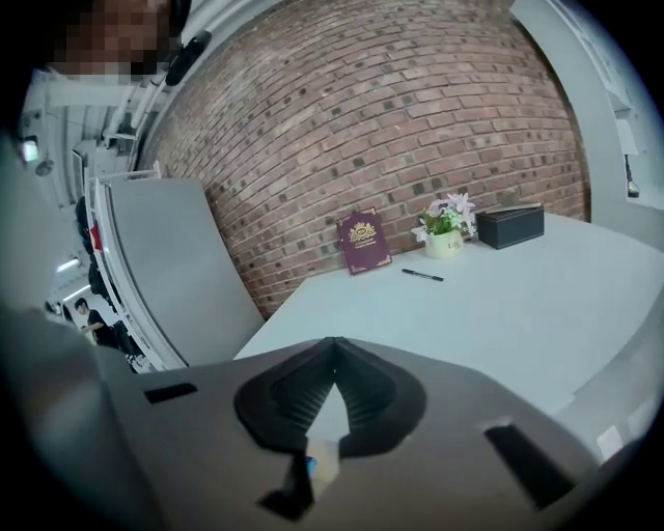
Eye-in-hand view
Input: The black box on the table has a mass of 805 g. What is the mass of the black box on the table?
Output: The mass of the black box is 805 g.
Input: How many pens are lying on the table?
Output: There is one pen on the table.
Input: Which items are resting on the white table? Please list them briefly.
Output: Dark red book, potted flowers, pen, black box
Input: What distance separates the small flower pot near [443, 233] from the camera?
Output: Roughly 41.7 centimeters
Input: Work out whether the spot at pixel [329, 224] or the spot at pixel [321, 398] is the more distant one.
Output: The spot at pixel [329, 224]
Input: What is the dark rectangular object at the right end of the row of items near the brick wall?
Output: A black box
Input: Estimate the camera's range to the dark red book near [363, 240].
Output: Roughly 56.0 centimeters
